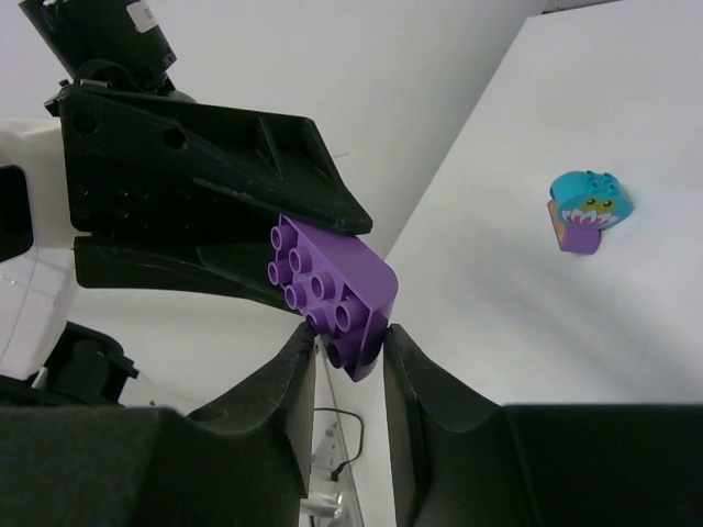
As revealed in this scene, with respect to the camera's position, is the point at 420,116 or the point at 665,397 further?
the point at 420,116

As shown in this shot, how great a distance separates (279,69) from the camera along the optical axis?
0.71 m

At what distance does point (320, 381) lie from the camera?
2.705 ft

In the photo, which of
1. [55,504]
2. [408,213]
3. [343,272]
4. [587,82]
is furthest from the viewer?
[408,213]

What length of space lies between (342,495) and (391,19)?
740 millimetres

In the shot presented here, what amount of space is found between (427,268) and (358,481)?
318 millimetres

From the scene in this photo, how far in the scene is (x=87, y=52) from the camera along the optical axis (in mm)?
214

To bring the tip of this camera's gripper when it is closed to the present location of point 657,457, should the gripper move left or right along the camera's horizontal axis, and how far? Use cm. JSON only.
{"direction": "right", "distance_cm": 2.4}

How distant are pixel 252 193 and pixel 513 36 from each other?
77.7 cm

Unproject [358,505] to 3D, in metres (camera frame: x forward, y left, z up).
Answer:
(0.573, -0.002, -0.320)

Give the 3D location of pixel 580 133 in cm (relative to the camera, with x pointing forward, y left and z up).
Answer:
(47.6, -24.9, 14.8)

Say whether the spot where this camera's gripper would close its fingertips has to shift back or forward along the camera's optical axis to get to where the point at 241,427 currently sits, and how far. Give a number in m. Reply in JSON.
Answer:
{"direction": "back", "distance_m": 0.084}

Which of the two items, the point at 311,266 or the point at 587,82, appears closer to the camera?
the point at 311,266

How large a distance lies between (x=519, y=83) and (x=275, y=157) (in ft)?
1.86

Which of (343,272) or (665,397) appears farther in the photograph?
(665,397)

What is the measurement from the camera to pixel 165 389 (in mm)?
888

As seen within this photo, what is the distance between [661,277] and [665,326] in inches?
1.63

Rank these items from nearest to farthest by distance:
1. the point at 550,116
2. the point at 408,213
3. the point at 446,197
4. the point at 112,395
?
the point at 112,395
the point at 550,116
the point at 446,197
the point at 408,213

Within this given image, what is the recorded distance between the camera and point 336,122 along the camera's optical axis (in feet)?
2.49

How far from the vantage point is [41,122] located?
0.19 metres

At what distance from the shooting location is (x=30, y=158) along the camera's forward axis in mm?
177

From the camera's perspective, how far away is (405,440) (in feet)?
0.27

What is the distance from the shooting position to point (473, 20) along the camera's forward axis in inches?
28.98

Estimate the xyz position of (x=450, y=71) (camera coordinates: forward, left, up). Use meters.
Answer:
(0.764, -0.167, 0.346)

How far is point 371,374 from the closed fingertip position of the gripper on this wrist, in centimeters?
54.9

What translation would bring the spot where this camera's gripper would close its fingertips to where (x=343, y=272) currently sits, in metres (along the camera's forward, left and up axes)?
(-0.014, 0.002, 0.021)

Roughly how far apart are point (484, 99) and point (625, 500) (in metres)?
0.75
